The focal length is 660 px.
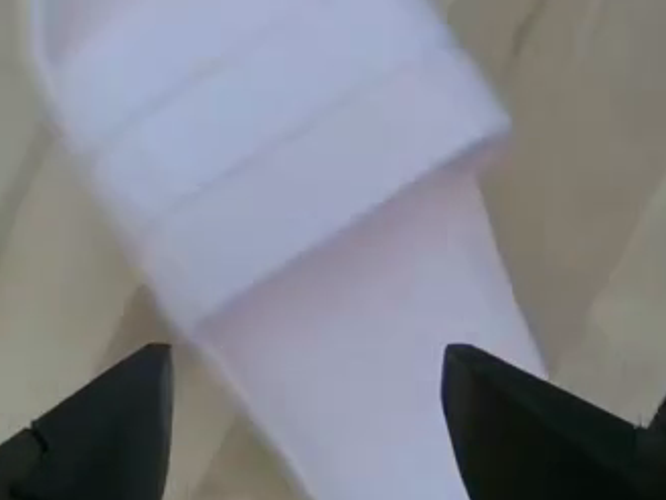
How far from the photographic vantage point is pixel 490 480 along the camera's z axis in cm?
9.3

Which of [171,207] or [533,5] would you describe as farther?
[533,5]

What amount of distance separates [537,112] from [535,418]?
0.547ft

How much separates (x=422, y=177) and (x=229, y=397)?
103 millimetres

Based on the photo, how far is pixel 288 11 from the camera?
0.146m

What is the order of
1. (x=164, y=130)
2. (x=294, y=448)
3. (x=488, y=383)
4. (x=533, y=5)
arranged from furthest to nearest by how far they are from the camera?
(x=533, y=5) > (x=294, y=448) > (x=164, y=130) > (x=488, y=383)

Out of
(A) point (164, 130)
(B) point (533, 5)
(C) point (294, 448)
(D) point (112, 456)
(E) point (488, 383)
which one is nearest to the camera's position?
(D) point (112, 456)

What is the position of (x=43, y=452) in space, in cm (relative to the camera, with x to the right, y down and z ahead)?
(-3.0, 2.1, 6.5)

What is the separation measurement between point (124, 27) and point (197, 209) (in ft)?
0.144

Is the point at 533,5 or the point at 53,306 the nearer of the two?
the point at 53,306

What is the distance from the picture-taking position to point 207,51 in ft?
0.471

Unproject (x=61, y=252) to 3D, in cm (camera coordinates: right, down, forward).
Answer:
(-8.3, 0.1, 19.2)

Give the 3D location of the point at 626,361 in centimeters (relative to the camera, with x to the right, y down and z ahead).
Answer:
(10.5, 4.0, 24.9)

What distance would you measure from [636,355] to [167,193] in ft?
0.614

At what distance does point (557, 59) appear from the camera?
229 mm

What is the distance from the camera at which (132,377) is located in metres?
0.087

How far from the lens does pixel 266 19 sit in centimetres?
14.4

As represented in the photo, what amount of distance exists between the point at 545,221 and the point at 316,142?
0.116 meters

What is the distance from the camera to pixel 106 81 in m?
0.143

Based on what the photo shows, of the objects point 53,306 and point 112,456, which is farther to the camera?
point 53,306

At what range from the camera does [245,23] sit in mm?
144

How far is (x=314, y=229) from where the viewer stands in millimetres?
148

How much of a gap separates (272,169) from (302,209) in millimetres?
11
